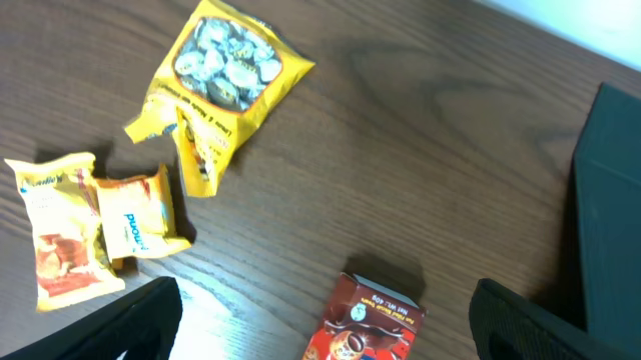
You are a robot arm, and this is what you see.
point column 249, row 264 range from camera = 0.285 meters
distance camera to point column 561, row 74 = 0.313 meters
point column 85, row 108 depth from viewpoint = 0.282 meters
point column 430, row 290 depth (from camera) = 0.294 meters
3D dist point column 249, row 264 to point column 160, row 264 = 0.076 meters
